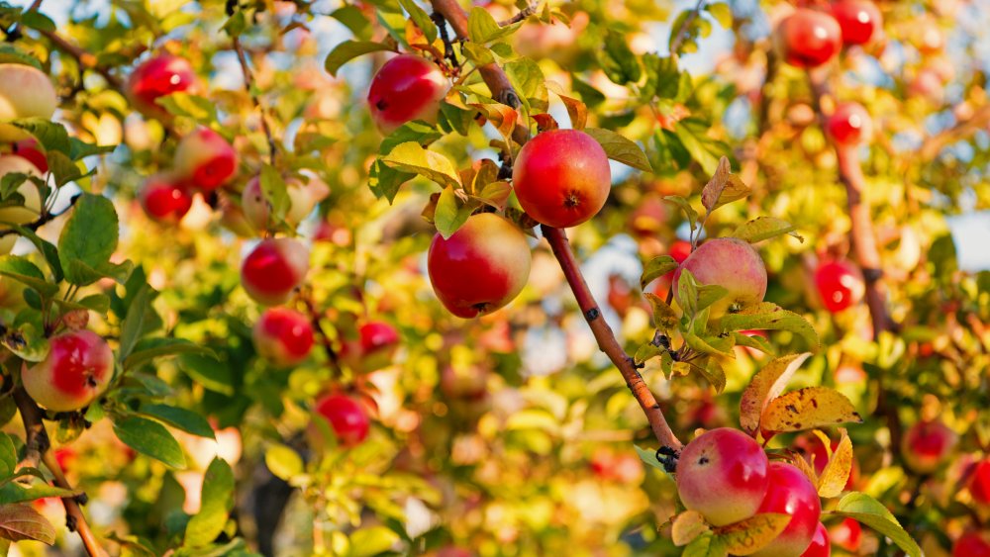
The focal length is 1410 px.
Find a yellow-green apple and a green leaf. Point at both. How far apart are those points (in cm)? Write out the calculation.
Yellow-green apple: pixel (479, 265), depth ≈ 92.8 cm
Green leaf: pixel (149, 440), depth ≈ 107.5 cm
Offset across the image ≈ 28.5 cm
Depth offset = 107.5 − 92.8 = 14.7 cm
Distance = √(offset across the image² + depth offset²) = √(28.5² + 14.7²) = 32.1 cm
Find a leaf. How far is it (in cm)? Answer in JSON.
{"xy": [808, 411], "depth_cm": 88.8}
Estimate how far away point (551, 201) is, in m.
0.89
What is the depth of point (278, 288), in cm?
127.8
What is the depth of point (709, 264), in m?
0.91
